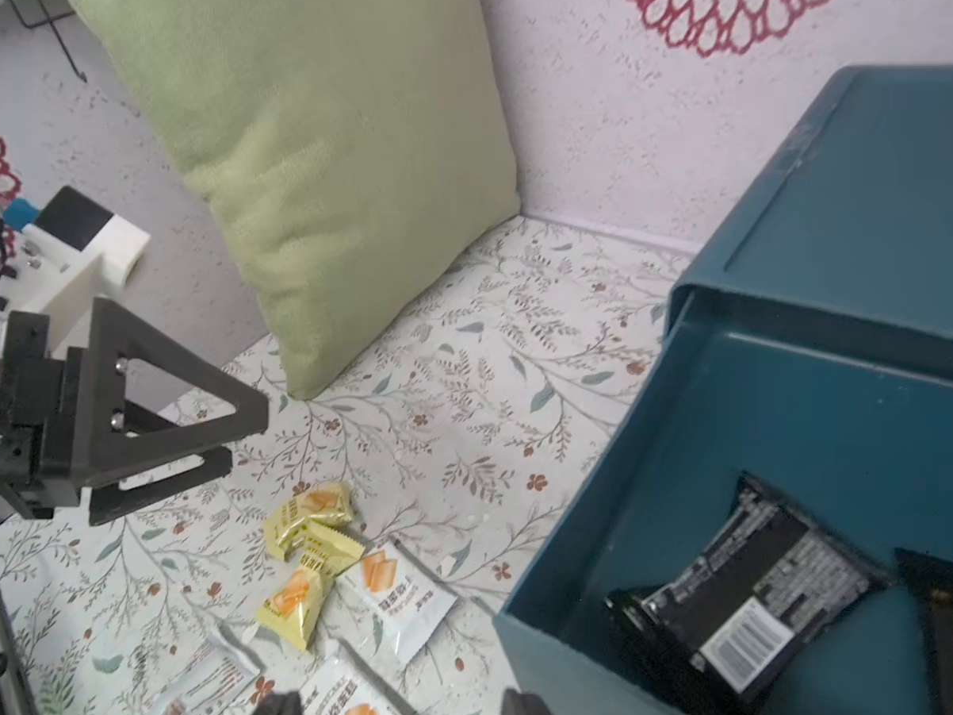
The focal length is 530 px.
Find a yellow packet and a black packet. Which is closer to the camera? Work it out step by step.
Yellow packet: pixel (323, 504), depth: about 44.3 cm
Black packet: pixel (715, 629), depth: about 17.2 cm
Comparison: 17.2 < 44.3
Closer: black packet
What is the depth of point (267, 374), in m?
0.620
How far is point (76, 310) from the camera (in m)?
0.252
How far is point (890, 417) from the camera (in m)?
0.216
